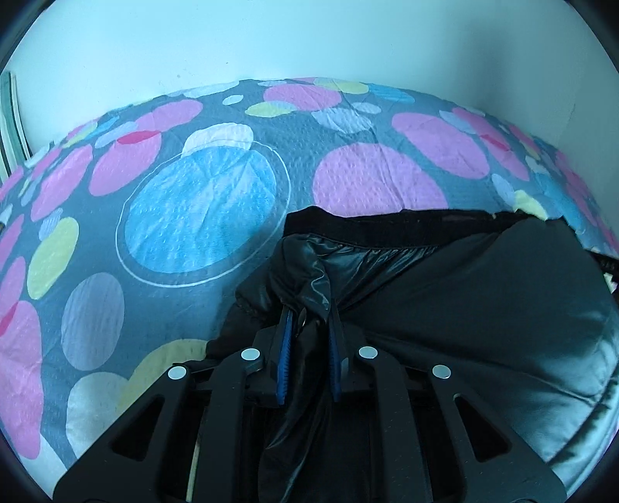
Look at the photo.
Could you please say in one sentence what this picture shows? The picture shows a dark gripper at a shiny black padded garment on a colourful surface covered in a spotted pattern.
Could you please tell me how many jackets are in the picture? There is one jacket in the picture.
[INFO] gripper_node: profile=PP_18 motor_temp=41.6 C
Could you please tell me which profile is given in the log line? The profile given in the log line is PP_18.
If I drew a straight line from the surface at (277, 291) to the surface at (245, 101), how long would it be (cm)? about 31.1 centimeters
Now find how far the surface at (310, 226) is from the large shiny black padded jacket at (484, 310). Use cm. about 13.4 centimeters
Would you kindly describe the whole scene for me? A shiny black padded garment lies on a blue-grey surface patterned with pink, blue, green and pale circles and ovals. Two dark gripper fingers reach in from the bottom edge and are at the garment. A plain pale wall is visible behind the surface.
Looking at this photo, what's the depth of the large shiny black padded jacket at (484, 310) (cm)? about 13.0 centimeters
